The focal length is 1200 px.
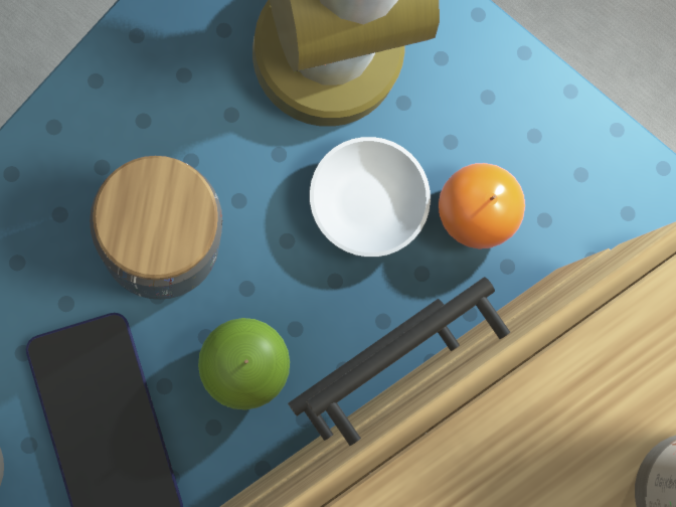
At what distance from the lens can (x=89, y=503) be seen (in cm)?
86.0

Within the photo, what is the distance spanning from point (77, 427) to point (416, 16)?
380mm

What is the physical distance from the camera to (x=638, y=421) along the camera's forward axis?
24.99 inches

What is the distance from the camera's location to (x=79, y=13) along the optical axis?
177.4 centimetres

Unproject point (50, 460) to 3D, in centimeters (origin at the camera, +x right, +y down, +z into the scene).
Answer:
(-21.0, 15.1, 86.9)

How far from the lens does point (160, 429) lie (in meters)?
0.878

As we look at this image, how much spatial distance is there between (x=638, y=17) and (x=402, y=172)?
43.08 inches

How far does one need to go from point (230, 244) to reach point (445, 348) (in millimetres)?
179

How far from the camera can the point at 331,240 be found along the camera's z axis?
0.889 m

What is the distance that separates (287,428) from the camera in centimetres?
89.3

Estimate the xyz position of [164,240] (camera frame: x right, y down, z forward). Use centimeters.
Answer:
(-11.4, -0.8, 78.2)

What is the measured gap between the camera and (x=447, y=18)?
95.1 cm

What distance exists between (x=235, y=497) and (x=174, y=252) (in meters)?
0.191

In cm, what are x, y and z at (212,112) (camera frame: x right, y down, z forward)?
(-9.6, -10.9, 91.8)

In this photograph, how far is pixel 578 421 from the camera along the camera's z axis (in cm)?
63.1

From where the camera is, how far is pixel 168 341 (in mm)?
890

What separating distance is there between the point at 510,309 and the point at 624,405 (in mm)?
219

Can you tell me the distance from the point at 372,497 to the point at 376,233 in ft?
1.094
